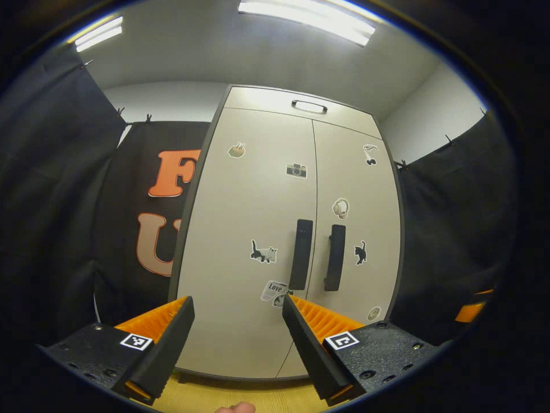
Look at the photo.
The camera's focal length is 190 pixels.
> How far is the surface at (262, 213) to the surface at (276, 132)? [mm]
238mm.
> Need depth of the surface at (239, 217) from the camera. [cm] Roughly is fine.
34cm.
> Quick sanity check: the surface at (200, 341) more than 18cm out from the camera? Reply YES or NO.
YES.
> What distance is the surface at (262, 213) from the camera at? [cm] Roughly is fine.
35cm.
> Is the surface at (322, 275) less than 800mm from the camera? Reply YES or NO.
YES.
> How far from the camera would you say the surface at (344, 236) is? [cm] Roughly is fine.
33cm.
